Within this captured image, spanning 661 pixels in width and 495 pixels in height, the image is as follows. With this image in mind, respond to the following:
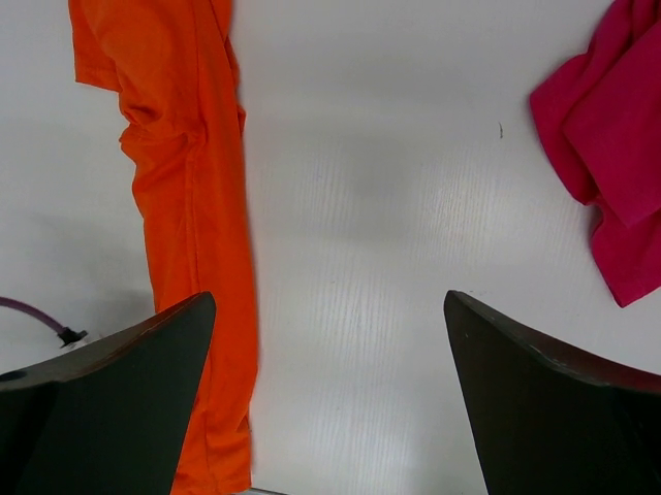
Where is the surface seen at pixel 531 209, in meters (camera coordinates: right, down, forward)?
(0.175, -0.038, 0.350)

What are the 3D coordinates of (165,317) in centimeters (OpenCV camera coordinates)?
(-4.8, 1.9, 11.7)

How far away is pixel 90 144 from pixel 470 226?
37.1 centimetres

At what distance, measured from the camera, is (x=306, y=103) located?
1.167ft

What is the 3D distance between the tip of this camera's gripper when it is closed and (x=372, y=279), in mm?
237

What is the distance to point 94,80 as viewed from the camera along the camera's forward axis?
14.33 inches

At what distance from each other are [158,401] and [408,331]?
1.020ft

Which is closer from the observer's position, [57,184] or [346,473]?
[57,184]

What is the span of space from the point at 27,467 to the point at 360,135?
0.331 meters

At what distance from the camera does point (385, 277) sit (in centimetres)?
38.1

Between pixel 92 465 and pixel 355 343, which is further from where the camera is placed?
pixel 355 343

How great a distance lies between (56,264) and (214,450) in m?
0.258

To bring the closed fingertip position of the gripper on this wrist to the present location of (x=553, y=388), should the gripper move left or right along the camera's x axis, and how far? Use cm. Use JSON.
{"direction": "right", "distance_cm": 4.5}

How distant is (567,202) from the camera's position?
0.345m

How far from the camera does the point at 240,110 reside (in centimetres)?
36.1

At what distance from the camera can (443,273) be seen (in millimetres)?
373

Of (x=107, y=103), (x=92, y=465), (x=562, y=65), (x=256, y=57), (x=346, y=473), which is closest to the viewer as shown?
(x=92, y=465)

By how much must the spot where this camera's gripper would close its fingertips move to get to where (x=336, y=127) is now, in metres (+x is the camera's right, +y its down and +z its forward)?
(0.005, -0.129, 0.207)

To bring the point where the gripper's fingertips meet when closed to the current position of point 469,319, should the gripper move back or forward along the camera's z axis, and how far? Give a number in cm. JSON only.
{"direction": "back", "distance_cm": 2.3}

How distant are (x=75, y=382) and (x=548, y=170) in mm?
368

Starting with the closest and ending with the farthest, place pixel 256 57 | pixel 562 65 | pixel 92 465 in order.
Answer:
pixel 92 465 → pixel 562 65 → pixel 256 57

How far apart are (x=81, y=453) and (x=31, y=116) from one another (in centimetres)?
44.0

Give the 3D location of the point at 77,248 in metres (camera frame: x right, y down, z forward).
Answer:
(-0.265, -0.005, 0.416)

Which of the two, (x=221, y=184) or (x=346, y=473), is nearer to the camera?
(x=221, y=184)

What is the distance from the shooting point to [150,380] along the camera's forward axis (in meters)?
0.100

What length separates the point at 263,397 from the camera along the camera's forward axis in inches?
16.83

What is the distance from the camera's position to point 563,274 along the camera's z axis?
35.9 cm
